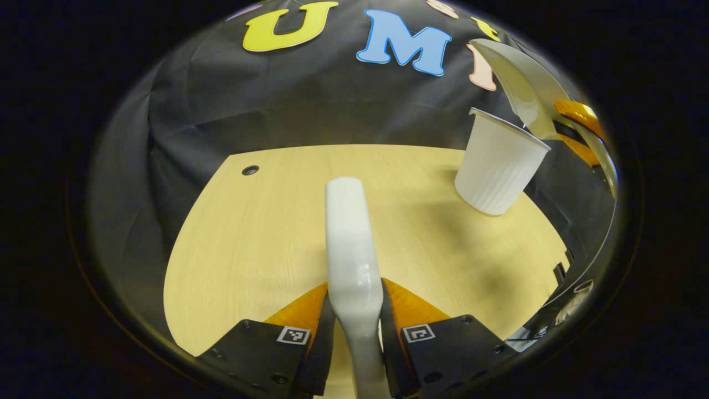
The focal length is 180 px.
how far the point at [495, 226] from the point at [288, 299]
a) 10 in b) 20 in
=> b
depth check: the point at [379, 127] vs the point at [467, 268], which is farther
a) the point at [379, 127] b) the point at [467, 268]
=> a
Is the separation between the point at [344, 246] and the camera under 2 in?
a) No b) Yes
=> a
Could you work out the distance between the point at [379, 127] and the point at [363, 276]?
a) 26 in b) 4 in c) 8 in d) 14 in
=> a
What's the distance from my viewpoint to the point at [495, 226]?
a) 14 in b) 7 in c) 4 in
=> a
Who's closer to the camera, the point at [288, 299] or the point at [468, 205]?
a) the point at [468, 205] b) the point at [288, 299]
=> b
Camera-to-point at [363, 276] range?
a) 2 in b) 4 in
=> b
